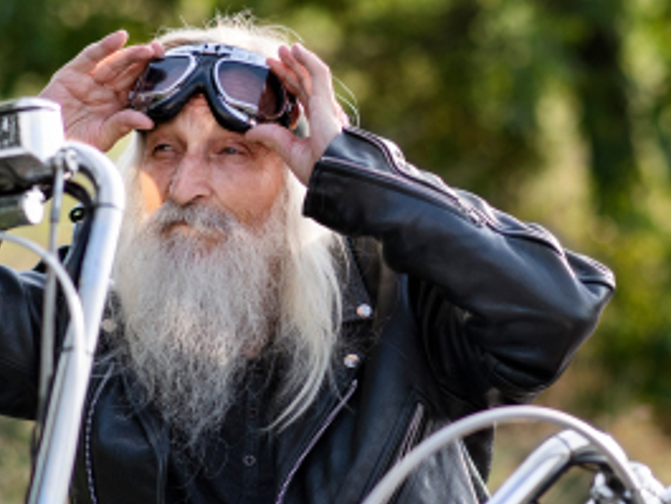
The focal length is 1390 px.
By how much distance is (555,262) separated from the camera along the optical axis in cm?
220

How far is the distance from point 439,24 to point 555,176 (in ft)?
5.20

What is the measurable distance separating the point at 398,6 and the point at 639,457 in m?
3.91

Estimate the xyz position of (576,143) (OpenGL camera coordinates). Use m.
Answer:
(1.86, 0.84, -10.75)

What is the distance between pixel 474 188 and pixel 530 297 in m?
8.07

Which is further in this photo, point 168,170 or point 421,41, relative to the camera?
point 421,41

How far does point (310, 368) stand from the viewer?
244cm

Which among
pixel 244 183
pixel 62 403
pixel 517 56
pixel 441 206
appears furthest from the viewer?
pixel 517 56

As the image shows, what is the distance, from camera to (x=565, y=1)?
388 inches

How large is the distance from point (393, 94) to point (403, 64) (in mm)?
244

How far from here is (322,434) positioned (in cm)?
232

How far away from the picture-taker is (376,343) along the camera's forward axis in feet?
7.91

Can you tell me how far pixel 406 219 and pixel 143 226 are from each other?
651 mm

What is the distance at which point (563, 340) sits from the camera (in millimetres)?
2173

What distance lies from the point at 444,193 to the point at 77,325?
916mm

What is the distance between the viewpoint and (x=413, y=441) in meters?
2.34

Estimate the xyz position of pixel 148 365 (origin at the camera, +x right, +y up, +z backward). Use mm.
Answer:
(-337, -205, -2483)

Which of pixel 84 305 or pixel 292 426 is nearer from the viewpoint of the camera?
pixel 84 305

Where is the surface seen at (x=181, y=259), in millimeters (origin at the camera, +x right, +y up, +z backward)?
(-281, -14, -2512)

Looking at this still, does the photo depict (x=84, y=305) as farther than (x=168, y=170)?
No

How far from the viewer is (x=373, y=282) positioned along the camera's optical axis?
251 cm

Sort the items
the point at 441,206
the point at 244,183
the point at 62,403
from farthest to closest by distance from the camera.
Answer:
1. the point at 244,183
2. the point at 441,206
3. the point at 62,403

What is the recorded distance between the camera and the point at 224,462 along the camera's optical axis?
2.44m
